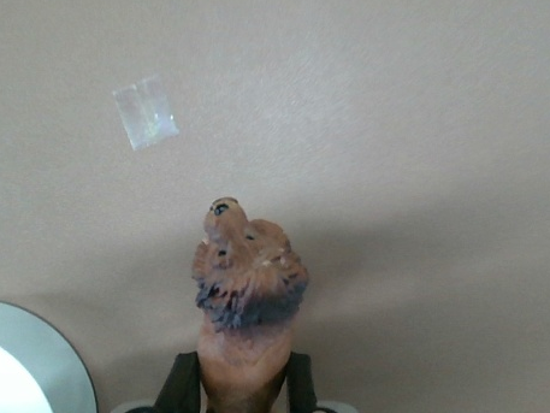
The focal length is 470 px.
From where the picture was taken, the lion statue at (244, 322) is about 13 centimetres away.
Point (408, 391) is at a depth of 23 centimetres.
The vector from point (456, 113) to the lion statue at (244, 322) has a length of 15 centimetres.
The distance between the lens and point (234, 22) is 22 centimetres.
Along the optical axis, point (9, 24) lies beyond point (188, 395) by 8 centimetres.
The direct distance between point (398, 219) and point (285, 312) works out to 11 centimetres.
